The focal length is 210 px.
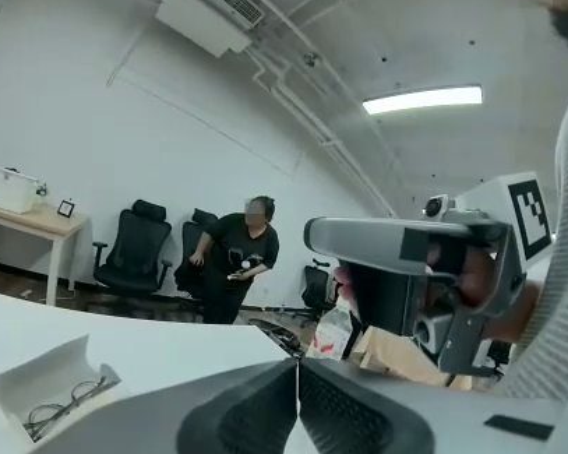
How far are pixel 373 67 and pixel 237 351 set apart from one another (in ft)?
10.228

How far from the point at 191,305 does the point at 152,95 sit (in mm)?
2301

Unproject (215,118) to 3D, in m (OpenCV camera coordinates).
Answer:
(-0.796, -1.283, 2.317)

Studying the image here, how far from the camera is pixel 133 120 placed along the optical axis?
1777mm

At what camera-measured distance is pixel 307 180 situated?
3343 mm

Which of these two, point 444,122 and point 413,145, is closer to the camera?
point 444,122

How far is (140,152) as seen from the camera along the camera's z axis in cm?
187.2

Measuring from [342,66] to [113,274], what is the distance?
3.357 metres

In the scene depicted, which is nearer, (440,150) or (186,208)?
(186,208)

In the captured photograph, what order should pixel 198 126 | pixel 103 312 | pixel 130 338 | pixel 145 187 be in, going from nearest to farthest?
pixel 130 338 < pixel 103 312 < pixel 145 187 < pixel 198 126

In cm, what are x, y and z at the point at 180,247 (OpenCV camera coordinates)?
(-116.2, 21.7, 223.9)

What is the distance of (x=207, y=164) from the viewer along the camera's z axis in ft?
7.660

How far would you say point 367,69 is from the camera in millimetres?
2259

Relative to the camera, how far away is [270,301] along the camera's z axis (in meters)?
3.140

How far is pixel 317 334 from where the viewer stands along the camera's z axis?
0.386 metres

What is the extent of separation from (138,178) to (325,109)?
2.660 meters

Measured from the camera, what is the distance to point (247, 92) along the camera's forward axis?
2.515m

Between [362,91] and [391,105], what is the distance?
2.970 feet

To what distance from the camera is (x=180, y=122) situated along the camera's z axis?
6.829 feet

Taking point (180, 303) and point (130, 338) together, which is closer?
point (130, 338)

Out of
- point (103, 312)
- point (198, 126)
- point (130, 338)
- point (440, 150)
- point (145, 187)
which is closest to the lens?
point (130, 338)

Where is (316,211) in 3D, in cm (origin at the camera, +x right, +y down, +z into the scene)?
(53.8, -26.4, 352.5)

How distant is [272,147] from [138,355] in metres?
2.893
